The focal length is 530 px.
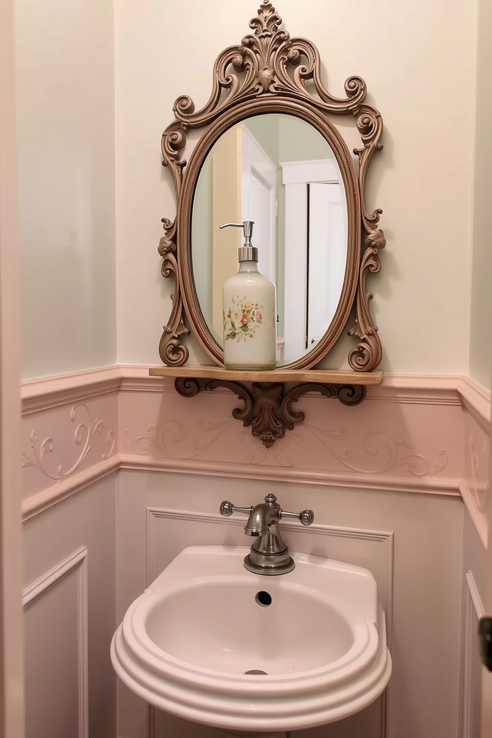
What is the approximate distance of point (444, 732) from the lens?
41.9 inches

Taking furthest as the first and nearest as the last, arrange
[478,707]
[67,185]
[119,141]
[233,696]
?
[119,141]
[67,185]
[478,707]
[233,696]

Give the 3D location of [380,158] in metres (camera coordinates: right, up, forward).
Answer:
(0.27, 0.43, 1.07)

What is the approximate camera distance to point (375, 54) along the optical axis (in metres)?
1.06

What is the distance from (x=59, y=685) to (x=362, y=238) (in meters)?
1.05

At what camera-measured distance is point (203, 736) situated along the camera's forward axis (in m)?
1.19

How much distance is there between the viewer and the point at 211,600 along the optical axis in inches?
40.7

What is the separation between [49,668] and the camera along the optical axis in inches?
38.3

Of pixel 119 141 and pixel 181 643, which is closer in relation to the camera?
pixel 181 643

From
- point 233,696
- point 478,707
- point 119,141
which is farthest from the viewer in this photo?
point 119,141

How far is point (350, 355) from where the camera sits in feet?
3.50

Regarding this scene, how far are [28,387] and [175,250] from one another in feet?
1.49

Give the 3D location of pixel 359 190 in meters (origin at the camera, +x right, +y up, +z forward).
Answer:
(0.23, 0.36, 1.06)

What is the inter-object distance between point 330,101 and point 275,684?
1.04 m

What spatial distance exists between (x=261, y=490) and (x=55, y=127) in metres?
0.84

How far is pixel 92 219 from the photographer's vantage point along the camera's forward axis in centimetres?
113

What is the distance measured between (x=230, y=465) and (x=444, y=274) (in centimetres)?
60

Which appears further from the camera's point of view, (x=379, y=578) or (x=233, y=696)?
(x=379, y=578)

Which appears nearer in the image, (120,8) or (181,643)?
(181,643)

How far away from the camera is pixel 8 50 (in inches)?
18.6

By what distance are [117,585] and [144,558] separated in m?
0.10

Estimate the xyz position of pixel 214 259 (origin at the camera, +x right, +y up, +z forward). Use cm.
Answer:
(-7, 24, 116)

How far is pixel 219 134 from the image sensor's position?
1137 millimetres
